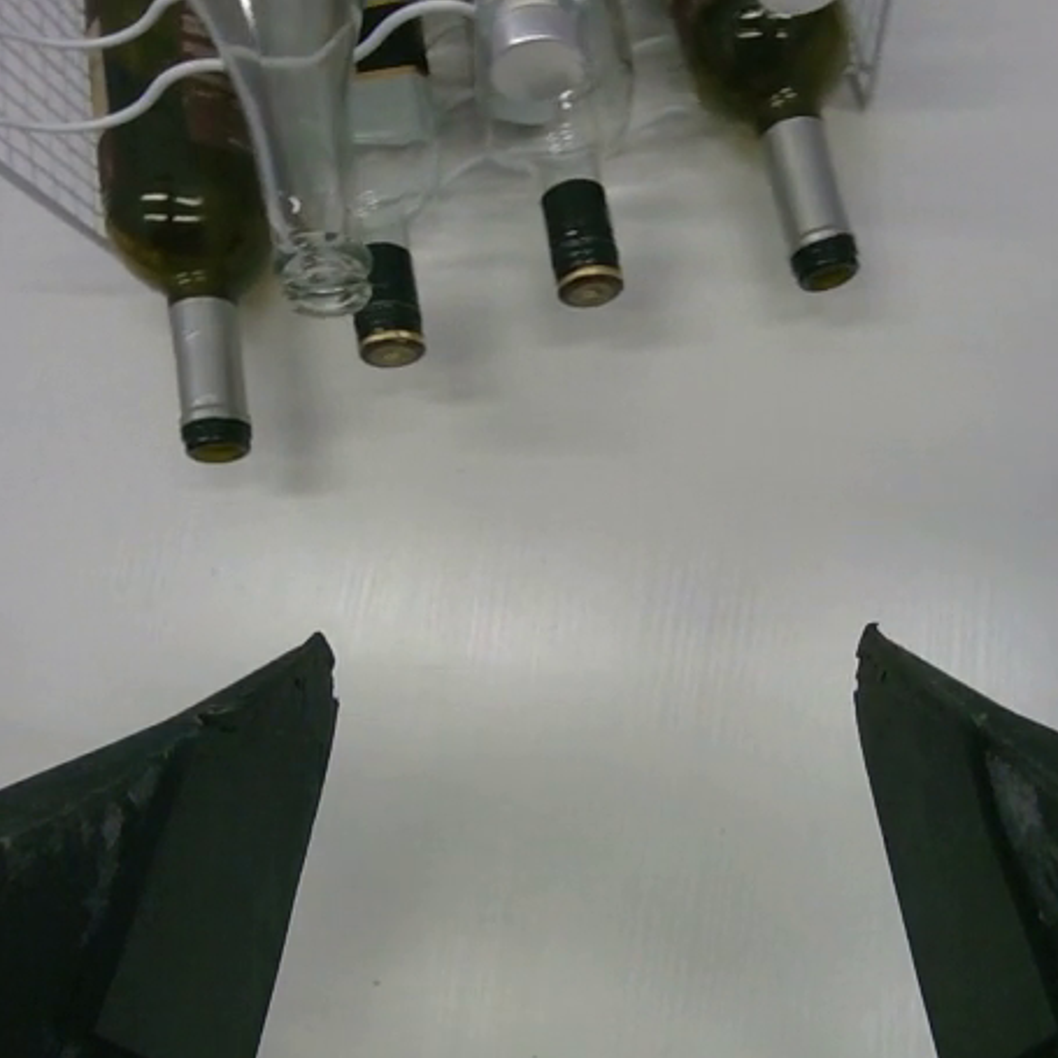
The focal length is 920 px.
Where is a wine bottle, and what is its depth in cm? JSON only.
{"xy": [554, 49], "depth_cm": 29.6}
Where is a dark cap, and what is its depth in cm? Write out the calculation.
Position in the image: (580, 226)
Edge pixels: (569, 180), (594, 305)
Size in the image = √((594 − 569)² + (305 − 180)²) = 127 px
Real size ≈ 5.3 cm
Distance = focal length × real size ÷ size in the image = 920 × 5.3 ÷ 127 = 38.4 cm
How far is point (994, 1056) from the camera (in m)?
0.10
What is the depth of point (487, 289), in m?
0.44
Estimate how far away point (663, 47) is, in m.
0.42
